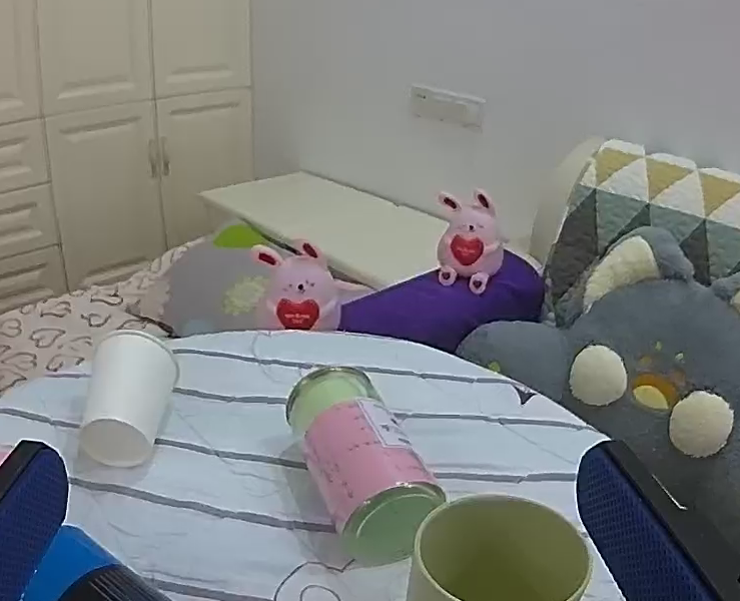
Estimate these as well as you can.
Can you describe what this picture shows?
A gripper reaches over a table with a striped cloth that holds cups and a can, with plush toys, cushions and cream cabinets in the room behind.
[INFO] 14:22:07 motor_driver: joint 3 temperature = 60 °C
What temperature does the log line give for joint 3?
60 °C
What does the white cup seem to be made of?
It seems to be made of paper.
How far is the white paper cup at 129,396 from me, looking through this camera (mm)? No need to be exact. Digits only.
409
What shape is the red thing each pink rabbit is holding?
It is heart-shaped.
